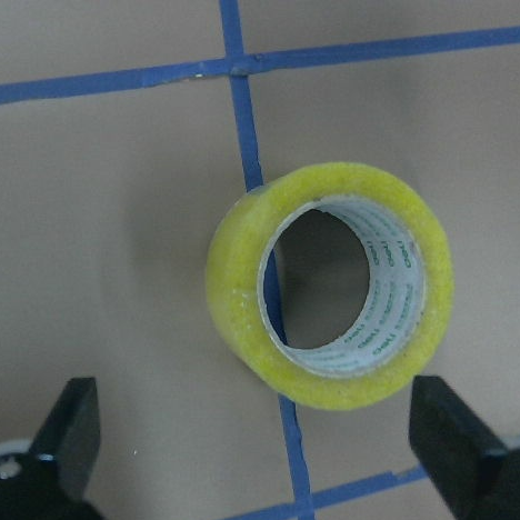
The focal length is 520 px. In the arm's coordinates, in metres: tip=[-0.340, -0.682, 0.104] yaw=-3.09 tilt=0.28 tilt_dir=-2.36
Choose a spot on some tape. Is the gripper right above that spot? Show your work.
Tape: pixel (235, 301)
Where the gripper would land: (197, 336)
Gap right in the picture ≈ 0.007 m
Gap up in the picture ≈ 0.023 m
Picture right, in the arm's axes = (cos(yaw), sin(yaw)) = (cos(-3.09), sin(-3.09)) = (-0.999, -0.052)
Picture up, in the arm's axes = (-sin(yaw), cos(yaw)) = (0.052, -0.999)
Move = gap right · picture right + gap up · picture up = 0.007 · (-0.999, -0.052) + 0.023 · (0.052, -0.999) = (-0.006, -0.023) m
Target = tip + move = (-0.340, -0.682) + (-0.006, -0.023) = (-0.346, -0.705) m
Length of the move = √((-0.006)² + (-0.023)²) = 0.024 m
Lined up (within 0.02 m)? 0.024 ≥ 0.02, so no
